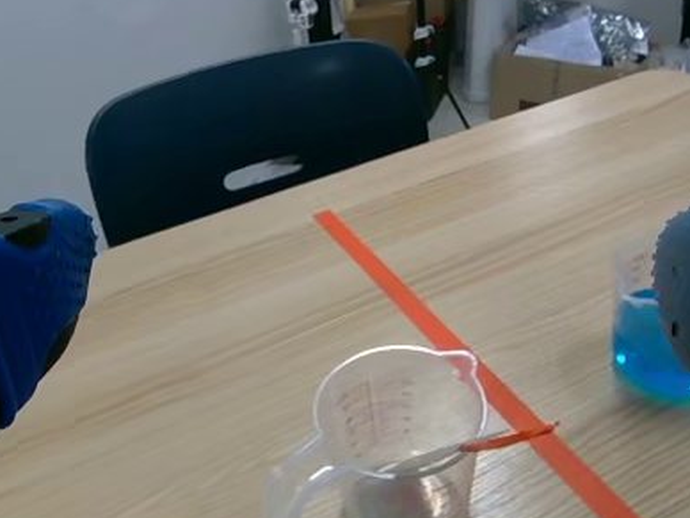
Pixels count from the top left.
Pixel (589, 27) or pixel (173, 461): which one is farther away from the camera? Format: JSON -> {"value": "pixel (589, 27)"}
What distance separates pixel (473, 168) from the camera in centimeters? Format: JSON -> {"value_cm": 76.2}
Does pixel (196, 481) sit beyond the 30 cm mark from the camera? Format: JSON -> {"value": true}
Is the gap between the camera and pixel (82, 449) smaller than 100 cm? Format: JSON -> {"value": true}
Estimate the distance that separates pixel (82, 449) and pixel (173, 461). Use centimeters. Format: JSON -> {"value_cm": 6.9}
What is the distance between the camera and pixel (473, 0) in centimeters? Format: JSON -> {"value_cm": 266.1}
Pixel (601, 323) — depth in centimeters? Format: JSON -> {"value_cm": 55.3}
